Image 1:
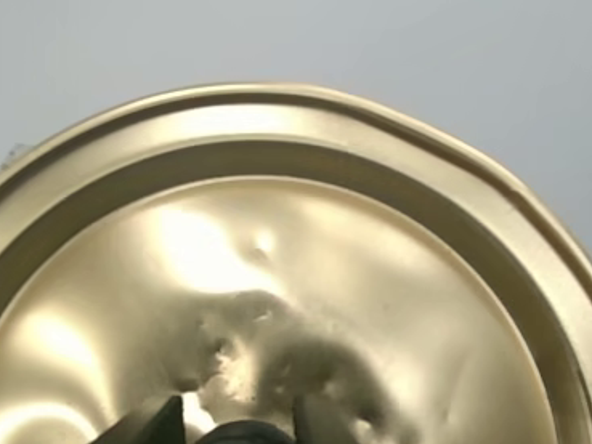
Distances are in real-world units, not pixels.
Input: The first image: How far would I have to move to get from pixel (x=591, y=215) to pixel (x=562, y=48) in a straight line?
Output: It's about 8.5 centimeters.
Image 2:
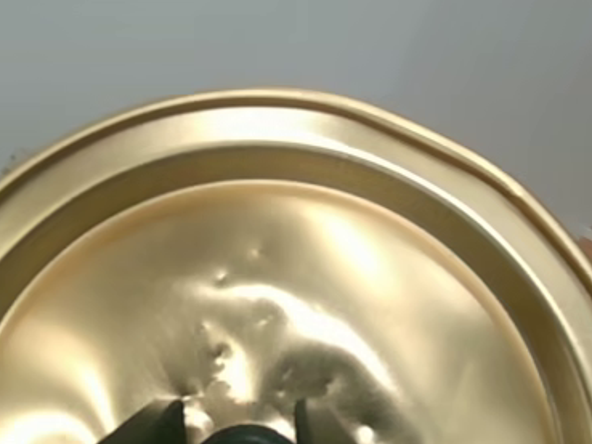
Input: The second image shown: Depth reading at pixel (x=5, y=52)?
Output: It's roughly 25.8 centimeters from the lens.
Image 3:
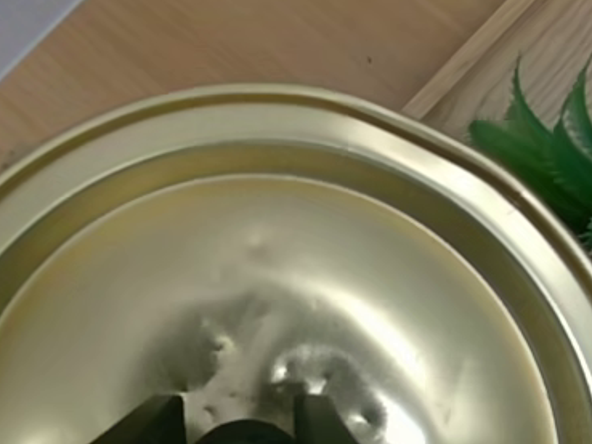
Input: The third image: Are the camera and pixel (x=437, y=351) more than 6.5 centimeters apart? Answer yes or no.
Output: Yes
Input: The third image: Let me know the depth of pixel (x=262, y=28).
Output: Depth: 28.0 centimeters.
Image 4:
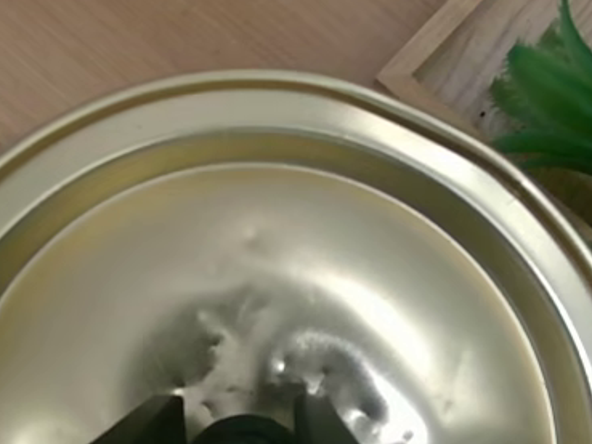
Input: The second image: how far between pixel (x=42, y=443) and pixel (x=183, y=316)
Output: Approximately 4.3 centimeters.
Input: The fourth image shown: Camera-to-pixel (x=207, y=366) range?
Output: That's 14.1 centimeters.
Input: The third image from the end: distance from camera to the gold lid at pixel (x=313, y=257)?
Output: Roughly 14.4 centimeters from the viewpoint.
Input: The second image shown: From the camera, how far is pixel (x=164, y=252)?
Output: Around 14.7 centimeters.
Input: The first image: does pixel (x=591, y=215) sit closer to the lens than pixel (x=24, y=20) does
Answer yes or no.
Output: Yes
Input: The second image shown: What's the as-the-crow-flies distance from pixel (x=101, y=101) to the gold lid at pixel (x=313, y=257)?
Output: It comes to 18.4 centimeters.
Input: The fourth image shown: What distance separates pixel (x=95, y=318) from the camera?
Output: Estimated at 14.3 centimeters.
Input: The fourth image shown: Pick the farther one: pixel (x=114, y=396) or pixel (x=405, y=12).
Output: Pixel (x=405, y=12) lies farther out.
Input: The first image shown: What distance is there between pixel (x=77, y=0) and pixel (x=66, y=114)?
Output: Around 6.6 centimeters.
